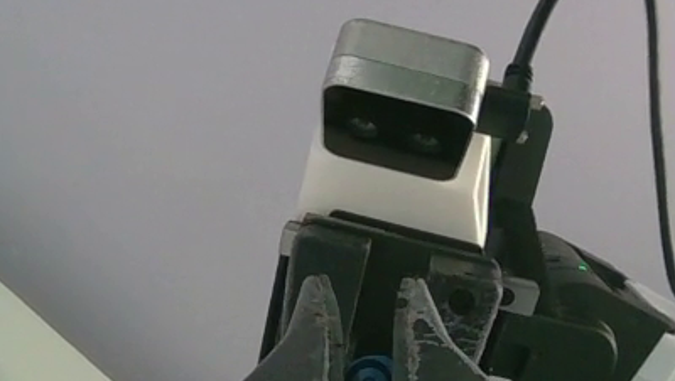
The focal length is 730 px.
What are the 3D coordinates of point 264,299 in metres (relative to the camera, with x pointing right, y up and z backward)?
(-0.068, -0.103, -0.686)

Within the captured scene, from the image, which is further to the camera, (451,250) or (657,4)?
(657,4)

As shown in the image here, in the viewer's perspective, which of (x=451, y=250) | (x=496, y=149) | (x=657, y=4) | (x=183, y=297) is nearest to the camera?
(x=451, y=250)

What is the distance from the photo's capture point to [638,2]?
0.616 meters

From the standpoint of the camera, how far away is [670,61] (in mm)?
625

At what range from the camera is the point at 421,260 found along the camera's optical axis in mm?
208

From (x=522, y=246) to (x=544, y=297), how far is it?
0.023m

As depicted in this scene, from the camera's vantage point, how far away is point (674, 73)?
24.68 inches

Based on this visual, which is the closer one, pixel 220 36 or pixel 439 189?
pixel 439 189

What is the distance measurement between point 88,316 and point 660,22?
0.583 metres

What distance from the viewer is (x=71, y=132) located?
0.661 meters

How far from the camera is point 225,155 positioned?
2.170 feet

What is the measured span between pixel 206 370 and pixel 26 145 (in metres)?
0.263

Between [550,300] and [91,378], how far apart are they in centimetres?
46.2

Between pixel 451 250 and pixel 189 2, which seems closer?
pixel 451 250

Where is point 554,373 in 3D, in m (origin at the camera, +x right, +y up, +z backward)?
(0.088, -0.074, -0.287)

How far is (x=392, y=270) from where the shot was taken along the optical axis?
8.26 inches

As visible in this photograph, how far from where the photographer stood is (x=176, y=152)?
662mm

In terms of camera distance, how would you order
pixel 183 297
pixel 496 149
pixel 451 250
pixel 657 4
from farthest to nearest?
pixel 183 297 → pixel 657 4 → pixel 496 149 → pixel 451 250

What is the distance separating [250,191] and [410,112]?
0.484 metres

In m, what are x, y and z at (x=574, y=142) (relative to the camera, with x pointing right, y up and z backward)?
(0.214, 0.043, -0.641)

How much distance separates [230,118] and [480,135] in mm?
460

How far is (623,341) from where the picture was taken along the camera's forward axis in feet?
0.989
